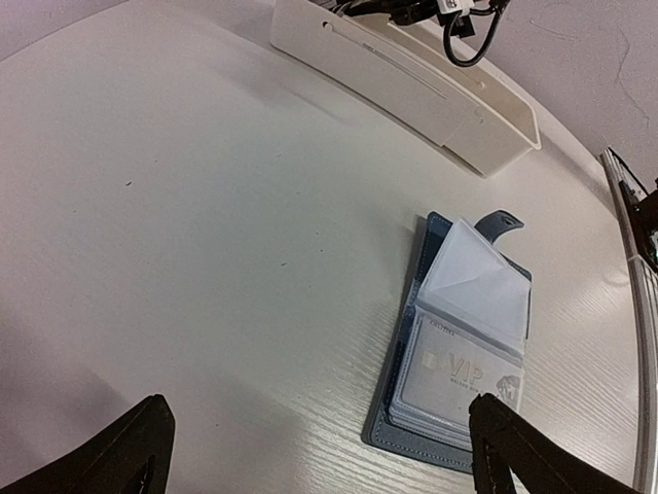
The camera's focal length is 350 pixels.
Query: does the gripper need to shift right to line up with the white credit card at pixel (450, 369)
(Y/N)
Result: Y
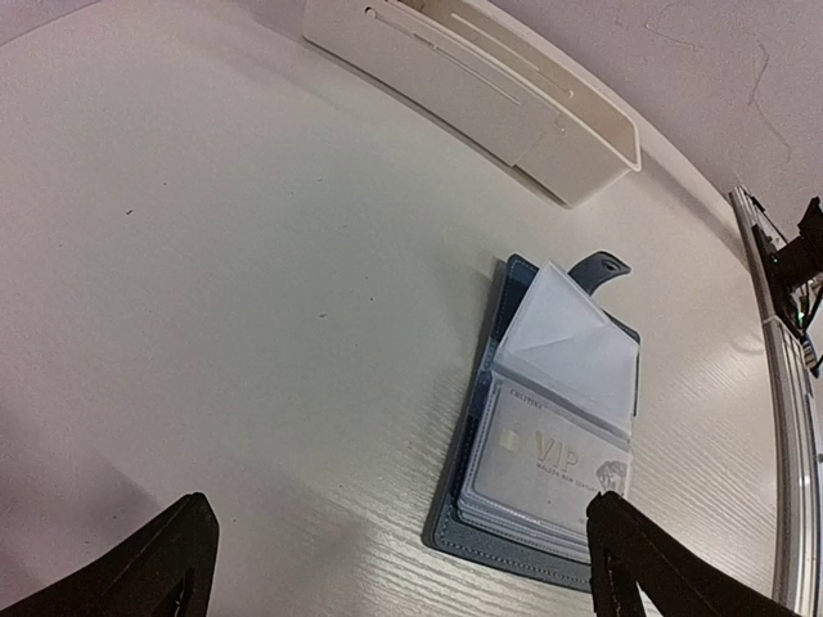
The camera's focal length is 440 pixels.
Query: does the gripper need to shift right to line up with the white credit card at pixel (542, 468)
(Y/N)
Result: Y
